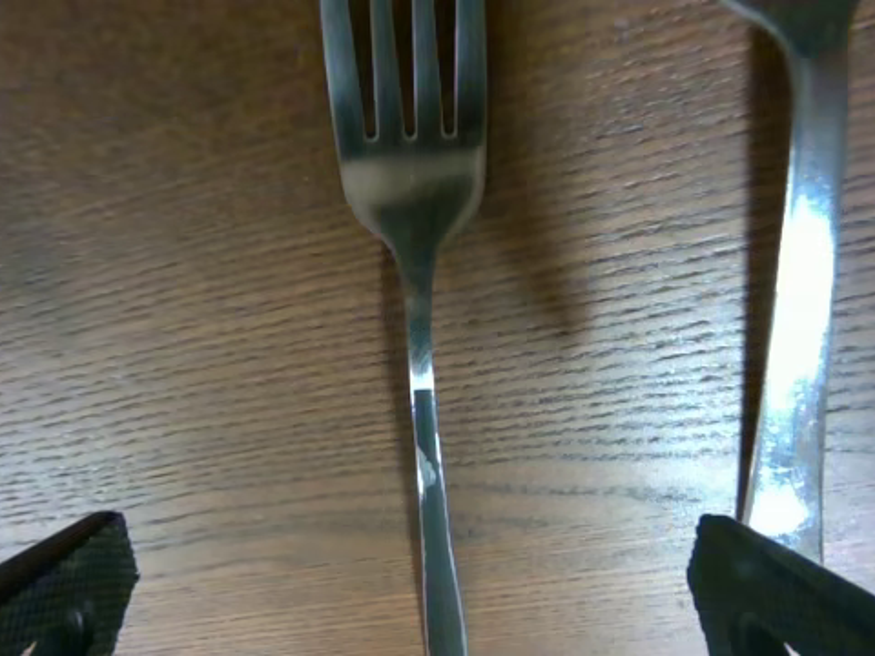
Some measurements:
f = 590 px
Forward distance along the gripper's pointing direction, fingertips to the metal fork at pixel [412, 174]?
Around 31 millimetres to go.
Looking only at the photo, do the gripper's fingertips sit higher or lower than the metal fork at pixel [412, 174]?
The gripper's fingertips are lower in the photo.
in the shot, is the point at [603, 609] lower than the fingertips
Yes.
